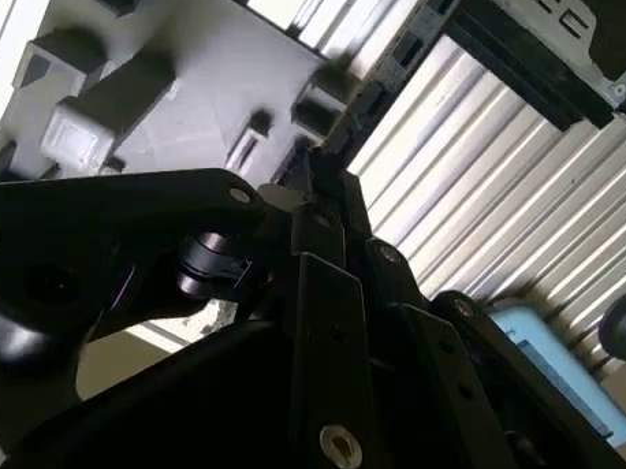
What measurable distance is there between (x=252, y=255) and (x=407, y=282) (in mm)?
35

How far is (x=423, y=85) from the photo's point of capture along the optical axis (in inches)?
14.58

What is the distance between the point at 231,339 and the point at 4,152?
1.192 feet

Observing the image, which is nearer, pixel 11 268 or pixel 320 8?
pixel 11 268

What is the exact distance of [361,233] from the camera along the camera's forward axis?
0.132 meters

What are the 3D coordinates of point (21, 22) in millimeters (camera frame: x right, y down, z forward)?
(-194, -140, 347)

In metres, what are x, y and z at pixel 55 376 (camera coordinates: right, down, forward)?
(-0.033, 0.018, 0.069)

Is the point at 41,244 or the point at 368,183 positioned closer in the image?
the point at 41,244

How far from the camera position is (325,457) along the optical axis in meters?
0.062

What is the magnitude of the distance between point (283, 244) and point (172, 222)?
2.6 cm

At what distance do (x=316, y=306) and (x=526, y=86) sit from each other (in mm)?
190

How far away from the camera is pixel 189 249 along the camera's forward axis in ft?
0.342

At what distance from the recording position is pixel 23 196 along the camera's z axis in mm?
80

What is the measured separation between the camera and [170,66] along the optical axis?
357mm

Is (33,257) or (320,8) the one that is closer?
(33,257)

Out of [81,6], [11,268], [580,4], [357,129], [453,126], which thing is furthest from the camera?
[453,126]

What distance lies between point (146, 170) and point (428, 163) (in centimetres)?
20.8

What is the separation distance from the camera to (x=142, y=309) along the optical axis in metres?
0.099

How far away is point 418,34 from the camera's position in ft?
0.486

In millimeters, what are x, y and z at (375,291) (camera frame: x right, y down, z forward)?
(13, 12, 111)

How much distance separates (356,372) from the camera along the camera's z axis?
3.04 inches

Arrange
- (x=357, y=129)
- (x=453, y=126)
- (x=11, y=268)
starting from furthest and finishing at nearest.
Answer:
(x=453, y=126) → (x=357, y=129) → (x=11, y=268)
